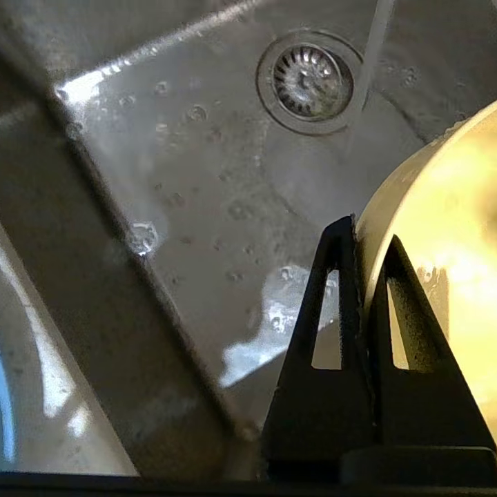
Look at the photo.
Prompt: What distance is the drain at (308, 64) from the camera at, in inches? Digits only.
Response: 18.0

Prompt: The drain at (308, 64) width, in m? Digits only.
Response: 0.097

